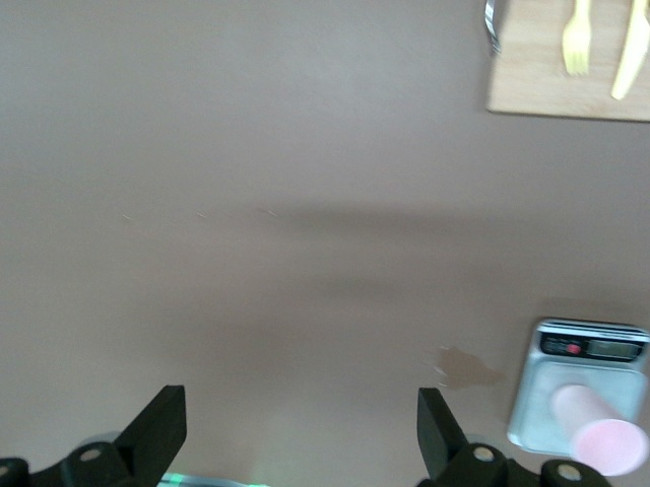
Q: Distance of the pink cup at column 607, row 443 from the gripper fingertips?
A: 17.5 inches.
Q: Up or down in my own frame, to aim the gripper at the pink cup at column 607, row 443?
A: Down.
